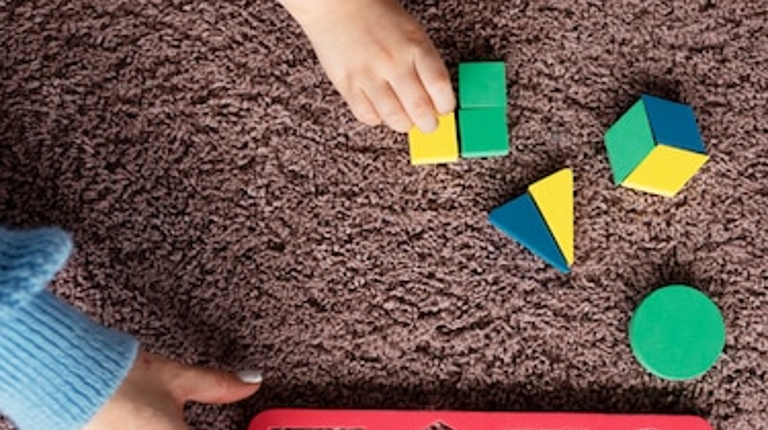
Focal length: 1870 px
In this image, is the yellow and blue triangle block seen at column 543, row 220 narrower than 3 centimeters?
No
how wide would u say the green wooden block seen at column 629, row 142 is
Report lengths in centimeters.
Approximately 2.9 centimeters
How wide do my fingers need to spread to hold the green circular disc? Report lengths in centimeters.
Approximately 5.9 centimeters
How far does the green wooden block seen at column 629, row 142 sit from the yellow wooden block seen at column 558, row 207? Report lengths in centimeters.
Approximately 6.1 centimeters
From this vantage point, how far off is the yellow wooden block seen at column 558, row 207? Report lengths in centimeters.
Approximately 116.3 centimeters
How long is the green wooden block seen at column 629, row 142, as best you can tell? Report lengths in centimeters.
Approximately 5.3 centimeters
